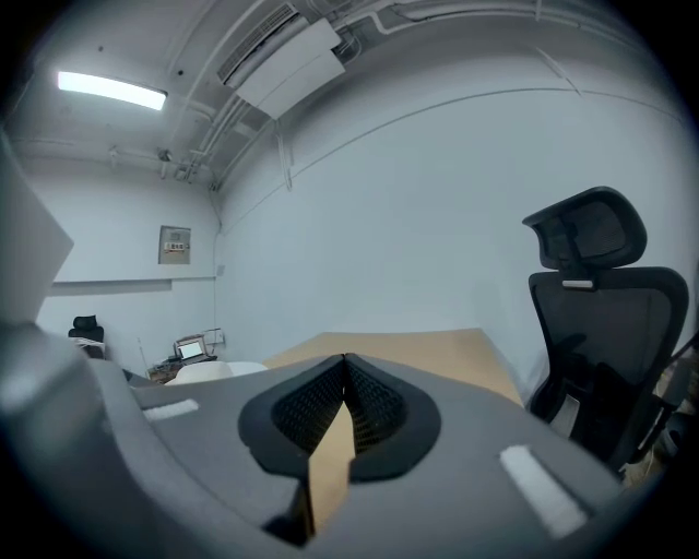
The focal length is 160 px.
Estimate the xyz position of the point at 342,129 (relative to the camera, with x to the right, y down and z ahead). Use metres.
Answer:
(-0.048, -1.270, 1.166)

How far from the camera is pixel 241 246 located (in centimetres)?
187.7

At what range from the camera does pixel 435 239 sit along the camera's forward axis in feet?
2.72

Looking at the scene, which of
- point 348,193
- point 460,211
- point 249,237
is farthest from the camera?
point 249,237

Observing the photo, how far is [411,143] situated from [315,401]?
1317 mm

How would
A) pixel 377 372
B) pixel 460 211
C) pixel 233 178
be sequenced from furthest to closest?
pixel 233 178, pixel 460 211, pixel 377 372

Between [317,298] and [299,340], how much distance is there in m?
0.42

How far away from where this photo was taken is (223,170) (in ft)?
6.84

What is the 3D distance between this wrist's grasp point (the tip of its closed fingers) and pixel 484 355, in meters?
0.64

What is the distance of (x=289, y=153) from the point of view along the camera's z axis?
4.882ft

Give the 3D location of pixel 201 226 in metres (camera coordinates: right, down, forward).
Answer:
(-2.444, -0.807, 2.167)

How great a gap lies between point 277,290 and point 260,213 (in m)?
0.94

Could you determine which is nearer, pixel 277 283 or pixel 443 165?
pixel 443 165

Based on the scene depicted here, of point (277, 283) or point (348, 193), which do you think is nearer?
point (348, 193)

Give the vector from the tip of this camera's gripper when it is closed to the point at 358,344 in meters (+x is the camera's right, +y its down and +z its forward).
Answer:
(0.065, 0.319, 0.733)

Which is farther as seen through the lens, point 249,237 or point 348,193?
point 249,237

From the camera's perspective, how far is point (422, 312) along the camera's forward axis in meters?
0.85

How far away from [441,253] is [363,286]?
0.50 meters

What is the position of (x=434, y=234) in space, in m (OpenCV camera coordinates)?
(0.472, -0.223, 0.833)

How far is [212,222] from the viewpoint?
2.31 meters

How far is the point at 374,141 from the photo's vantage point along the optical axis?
3.353ft

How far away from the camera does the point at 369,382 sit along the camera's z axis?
0.08 meters

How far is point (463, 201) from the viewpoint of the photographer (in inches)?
29.55

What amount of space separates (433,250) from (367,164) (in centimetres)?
76.0

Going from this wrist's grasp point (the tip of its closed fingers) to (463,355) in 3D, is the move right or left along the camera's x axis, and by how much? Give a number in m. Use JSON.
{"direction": "right", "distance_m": 0.431}

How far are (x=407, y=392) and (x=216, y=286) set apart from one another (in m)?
3.09

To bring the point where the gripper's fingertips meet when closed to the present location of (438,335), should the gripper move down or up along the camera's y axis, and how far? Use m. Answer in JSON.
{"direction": "down", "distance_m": 0.251}
